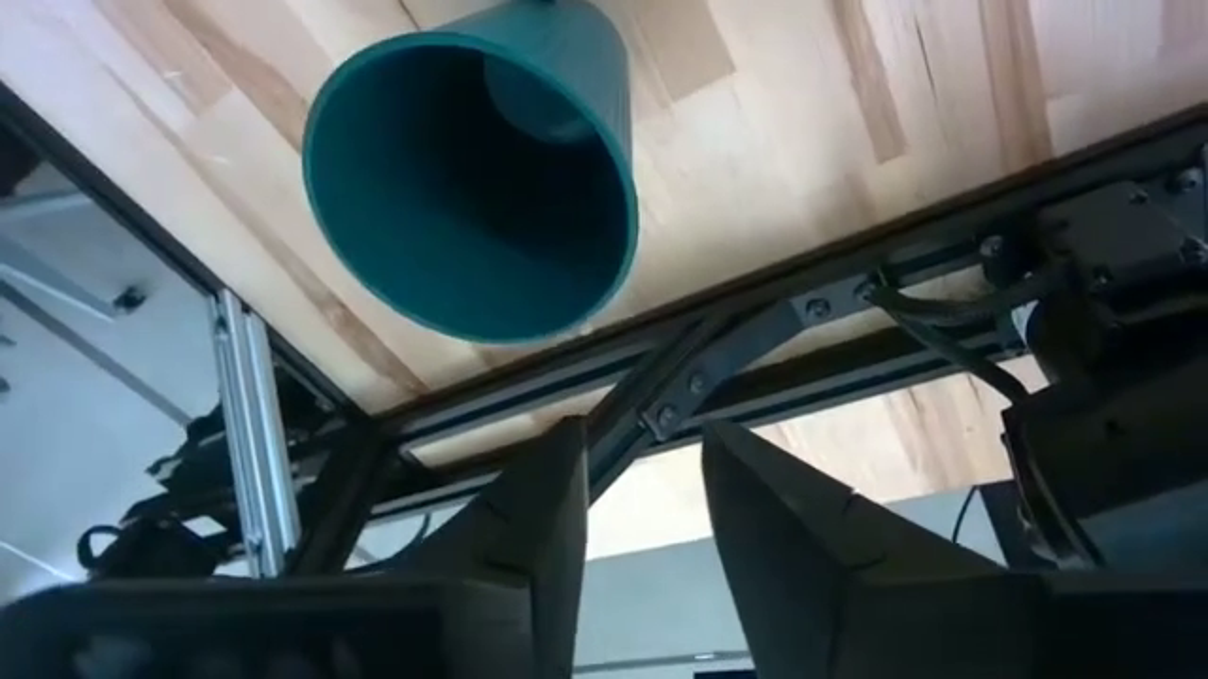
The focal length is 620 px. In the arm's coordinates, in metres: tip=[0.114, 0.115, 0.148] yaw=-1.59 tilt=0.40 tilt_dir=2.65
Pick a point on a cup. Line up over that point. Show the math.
Cup: at (470, 180)
Spot straight below the gripper: (713, 107)
Offset right in the image ≈ -0.077 m
Offset up in the image ≈ -0.011 m
Image right, in the arm's axes = (cos(yaw), sin(yaw)) = (cos(-1.59), sin(-1.59)) = (-0.019, -1.000)
Image up, in the arm's axes = (-sin(yaw), cos(yaw)) = (1.000, -0.019)
Move = offset right × image right + offset up × image up = -0.077 × (-0.019, -1.000) + (-0.011) × (1.000, -0.019) = (-0.010, 0.077) m
New position = tip + move = (0.114, 0.115) + (-0.010, 0.077) = (0.104, 0.192) m
Length of the move = √((-0.010)² + 0.077²) = 0.078 m
Already lined up (within 0.02 m)? 0.078 ≥ 0.02, so no
